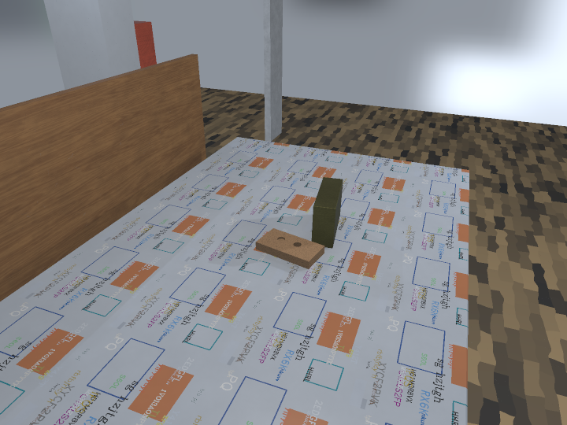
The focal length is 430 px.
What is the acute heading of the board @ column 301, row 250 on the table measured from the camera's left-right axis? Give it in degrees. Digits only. 33
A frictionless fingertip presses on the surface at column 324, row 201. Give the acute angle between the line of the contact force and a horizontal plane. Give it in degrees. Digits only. 90
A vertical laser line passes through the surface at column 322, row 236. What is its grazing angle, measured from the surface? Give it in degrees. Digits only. 0
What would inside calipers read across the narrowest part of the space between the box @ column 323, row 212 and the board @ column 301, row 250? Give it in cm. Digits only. 0.9
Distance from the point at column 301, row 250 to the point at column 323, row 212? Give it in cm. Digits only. 8.2
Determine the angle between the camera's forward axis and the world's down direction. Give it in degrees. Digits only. 61
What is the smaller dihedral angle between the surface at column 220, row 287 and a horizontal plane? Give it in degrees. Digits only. 0
